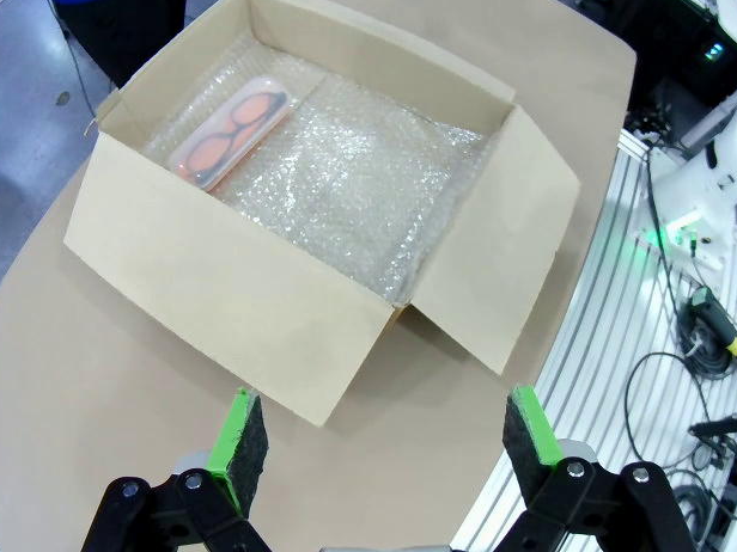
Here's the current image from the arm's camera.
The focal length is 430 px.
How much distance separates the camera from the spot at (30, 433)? Roughly 35.0 cm.
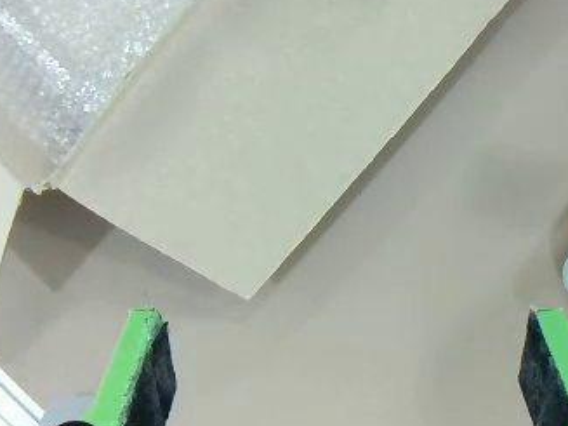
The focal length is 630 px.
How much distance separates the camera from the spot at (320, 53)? Roughly 29.7 cm.
